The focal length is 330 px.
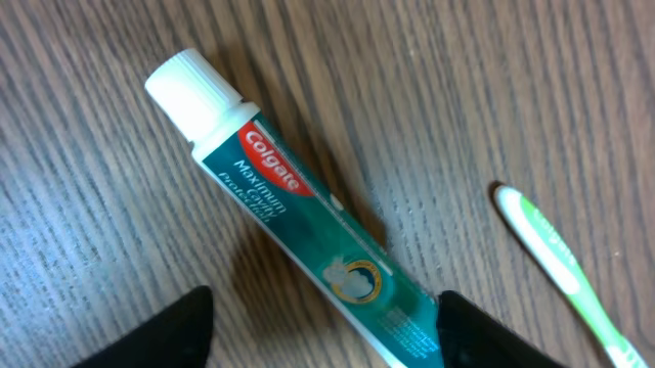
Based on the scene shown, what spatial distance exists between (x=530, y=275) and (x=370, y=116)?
0.326ft

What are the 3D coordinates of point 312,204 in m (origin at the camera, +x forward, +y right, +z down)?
(0.097, -0.005, 0.006)

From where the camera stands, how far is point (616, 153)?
142 mm

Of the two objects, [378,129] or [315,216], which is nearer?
[315,216]

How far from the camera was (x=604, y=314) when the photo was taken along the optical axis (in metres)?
0.147

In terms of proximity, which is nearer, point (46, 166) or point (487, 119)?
point (46, 166)

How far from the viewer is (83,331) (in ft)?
0.357

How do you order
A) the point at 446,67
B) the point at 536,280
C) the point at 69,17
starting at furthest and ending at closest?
the point at 536,280 > the point at 446,67 > the point at 69,17

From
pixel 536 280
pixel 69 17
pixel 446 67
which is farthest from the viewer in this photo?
pixel 536 280

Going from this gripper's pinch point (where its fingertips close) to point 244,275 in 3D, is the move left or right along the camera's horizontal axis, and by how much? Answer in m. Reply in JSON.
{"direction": "left", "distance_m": 0.029}

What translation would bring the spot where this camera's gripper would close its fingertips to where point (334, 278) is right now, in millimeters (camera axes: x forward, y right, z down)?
(10, 2, -4)

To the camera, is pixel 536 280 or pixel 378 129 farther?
pixel 536 280

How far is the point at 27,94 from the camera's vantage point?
0.096m

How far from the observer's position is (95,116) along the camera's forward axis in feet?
0.327

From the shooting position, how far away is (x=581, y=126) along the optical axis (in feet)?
0.445

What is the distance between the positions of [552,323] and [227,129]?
162mm

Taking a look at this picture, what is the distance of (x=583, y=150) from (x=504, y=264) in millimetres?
58

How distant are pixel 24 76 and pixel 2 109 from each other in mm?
12

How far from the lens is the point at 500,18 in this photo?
0.397ft

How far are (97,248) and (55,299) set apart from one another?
21mm

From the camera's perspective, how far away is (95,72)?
0.098 meters

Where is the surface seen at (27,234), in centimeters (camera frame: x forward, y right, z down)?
(10.1, -9.3, 1.5)

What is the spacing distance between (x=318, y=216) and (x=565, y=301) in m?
0.128

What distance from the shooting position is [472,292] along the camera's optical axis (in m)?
0.137

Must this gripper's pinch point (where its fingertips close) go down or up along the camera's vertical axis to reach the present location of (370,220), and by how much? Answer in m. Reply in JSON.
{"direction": "up", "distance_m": 0.021}

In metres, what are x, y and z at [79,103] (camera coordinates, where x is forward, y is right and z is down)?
(0.098, -0.075, -0.024)

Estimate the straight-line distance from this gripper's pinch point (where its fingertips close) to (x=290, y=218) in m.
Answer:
0.026
